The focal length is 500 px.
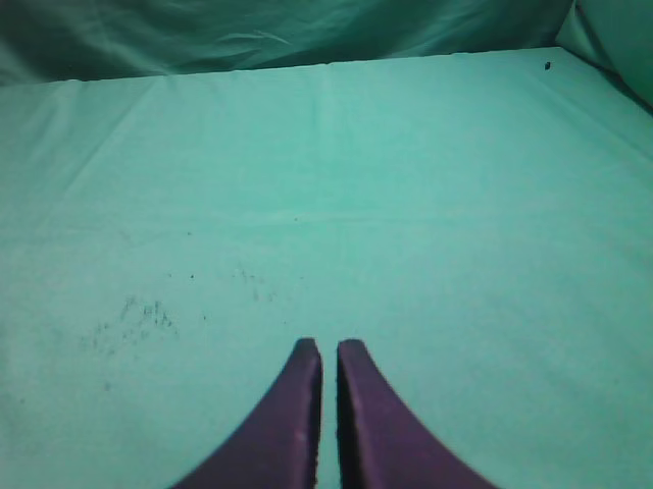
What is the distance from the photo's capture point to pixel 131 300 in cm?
34.7

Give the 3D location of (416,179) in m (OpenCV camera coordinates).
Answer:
(0.076, -0.040, 0.432)

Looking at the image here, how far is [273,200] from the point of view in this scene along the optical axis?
1.404 ft

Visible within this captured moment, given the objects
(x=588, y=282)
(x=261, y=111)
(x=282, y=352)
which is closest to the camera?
(x=282, y=352)

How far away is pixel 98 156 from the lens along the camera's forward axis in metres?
0.524

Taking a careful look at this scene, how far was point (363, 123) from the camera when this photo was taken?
525mm

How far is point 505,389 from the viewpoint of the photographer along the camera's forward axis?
0.265 m

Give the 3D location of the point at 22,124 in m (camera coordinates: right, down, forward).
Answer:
(-0.368, -0.123, 0.609)

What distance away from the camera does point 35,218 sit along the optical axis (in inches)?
17.30

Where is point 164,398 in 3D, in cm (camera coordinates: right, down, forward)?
(-9.1, 9.6, 28.0)

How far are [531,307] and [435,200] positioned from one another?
126mm

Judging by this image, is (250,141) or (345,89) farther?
(345,89)

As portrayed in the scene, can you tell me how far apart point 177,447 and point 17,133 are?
49.3 centimetres

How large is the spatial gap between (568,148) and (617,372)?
9.53 inches

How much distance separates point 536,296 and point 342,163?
0.218m

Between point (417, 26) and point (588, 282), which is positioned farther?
point (417, 26)

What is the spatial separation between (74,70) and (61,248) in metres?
0.455

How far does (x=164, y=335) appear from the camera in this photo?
317 millimetres

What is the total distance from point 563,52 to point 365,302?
1.583ft

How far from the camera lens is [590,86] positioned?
0.545 metres

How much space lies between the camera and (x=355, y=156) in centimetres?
47.4

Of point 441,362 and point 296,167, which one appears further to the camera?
point 296,167

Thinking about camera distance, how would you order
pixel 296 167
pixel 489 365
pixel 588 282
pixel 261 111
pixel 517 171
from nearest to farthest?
pixel 489 365 < pixel 588 282 < pixel 517 171 < pixel 296 167 < pixel 261 111
